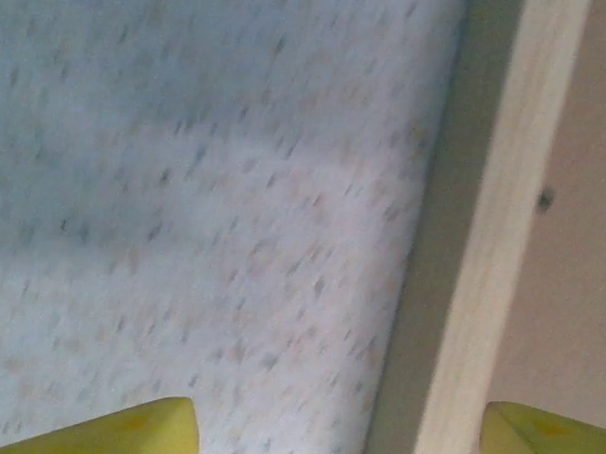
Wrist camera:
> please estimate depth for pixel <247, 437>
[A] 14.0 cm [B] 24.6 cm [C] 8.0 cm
[A]
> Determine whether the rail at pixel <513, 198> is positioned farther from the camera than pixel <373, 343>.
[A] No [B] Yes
[A]
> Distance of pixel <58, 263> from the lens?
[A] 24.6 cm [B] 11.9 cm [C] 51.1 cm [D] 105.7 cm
[B]
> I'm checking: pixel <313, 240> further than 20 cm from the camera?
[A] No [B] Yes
[A]
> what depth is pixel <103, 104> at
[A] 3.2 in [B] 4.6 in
[B]
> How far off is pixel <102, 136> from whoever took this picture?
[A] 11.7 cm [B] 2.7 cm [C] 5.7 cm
[A]
